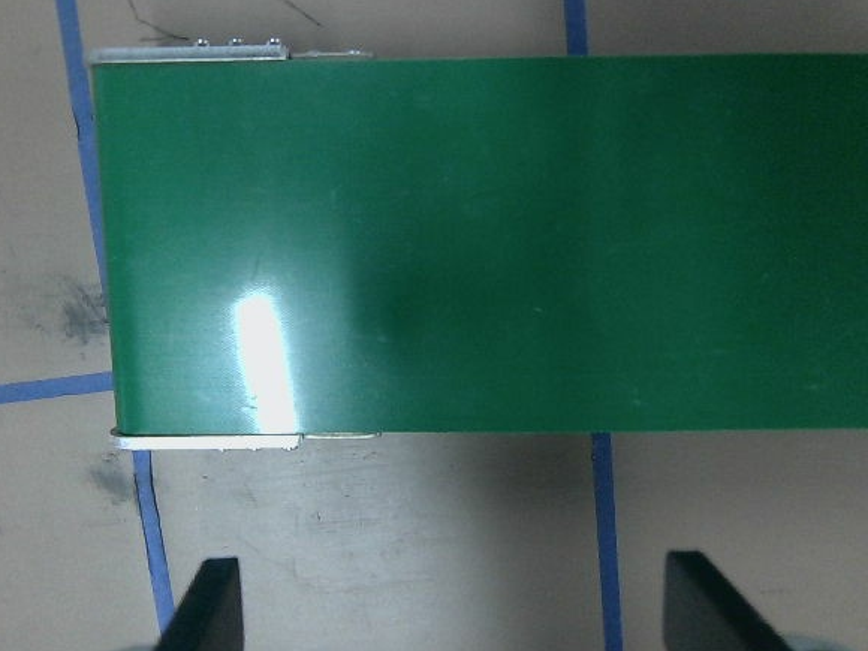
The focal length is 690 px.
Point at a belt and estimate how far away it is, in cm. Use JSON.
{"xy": [479, 246], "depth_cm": 27.9}
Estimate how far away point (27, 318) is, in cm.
35.4
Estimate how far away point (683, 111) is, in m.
0.271
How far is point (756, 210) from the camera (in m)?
0.276
